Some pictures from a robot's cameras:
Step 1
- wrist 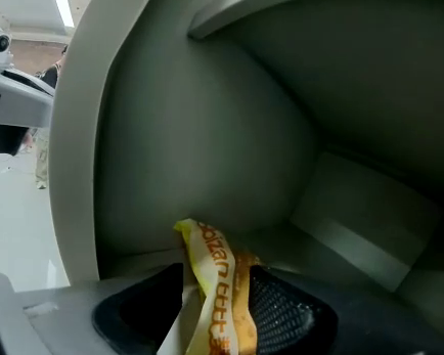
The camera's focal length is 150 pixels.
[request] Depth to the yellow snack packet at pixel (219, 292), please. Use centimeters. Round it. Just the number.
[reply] 9
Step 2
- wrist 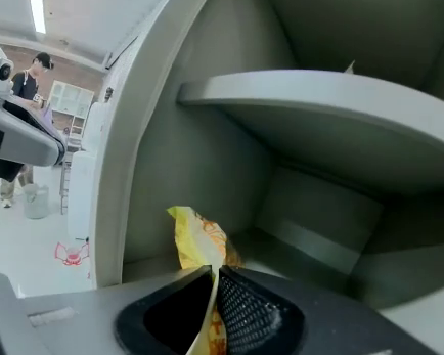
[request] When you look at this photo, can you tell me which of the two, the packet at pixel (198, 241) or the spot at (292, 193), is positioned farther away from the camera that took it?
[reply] spot at (292, 193)
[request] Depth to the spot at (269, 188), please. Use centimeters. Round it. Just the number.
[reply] 43
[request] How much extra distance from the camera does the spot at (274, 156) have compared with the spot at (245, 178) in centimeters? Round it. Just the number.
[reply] 8
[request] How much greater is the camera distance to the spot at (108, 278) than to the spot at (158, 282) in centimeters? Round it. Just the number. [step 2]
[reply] 3
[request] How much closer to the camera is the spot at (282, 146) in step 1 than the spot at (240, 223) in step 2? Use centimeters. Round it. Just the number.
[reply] 15
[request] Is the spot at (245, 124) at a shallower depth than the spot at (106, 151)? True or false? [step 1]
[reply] false
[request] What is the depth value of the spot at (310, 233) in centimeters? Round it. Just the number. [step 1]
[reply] 32
